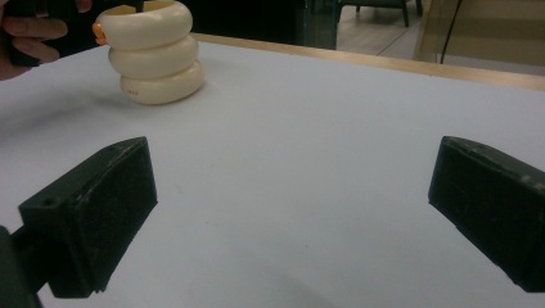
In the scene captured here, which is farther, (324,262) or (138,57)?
(138,57)

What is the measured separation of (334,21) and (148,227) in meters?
2.094

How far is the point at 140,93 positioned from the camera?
315mm

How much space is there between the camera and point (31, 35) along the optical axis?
11.17 inches

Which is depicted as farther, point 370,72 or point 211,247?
point 370,72

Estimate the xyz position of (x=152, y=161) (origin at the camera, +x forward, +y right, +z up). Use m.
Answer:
(0.246, -0.105, -0.005)

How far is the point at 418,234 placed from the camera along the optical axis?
164 mm

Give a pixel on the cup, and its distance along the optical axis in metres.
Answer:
(154, 54), 0.294 metres

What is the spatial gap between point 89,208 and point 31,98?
0.446 m

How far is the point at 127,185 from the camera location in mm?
78

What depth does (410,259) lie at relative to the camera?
0.500 ft

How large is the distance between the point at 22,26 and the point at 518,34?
154.9 centimetres

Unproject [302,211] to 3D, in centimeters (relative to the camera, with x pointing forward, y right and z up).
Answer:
(18.7, 2.1, -3.8)

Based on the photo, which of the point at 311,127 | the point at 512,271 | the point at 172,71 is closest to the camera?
the point at 512,271

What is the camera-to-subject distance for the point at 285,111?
29.7cm

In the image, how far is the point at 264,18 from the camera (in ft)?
4.648

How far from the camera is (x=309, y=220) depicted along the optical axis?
180 millimetres

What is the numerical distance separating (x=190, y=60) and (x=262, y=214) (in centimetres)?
22.0
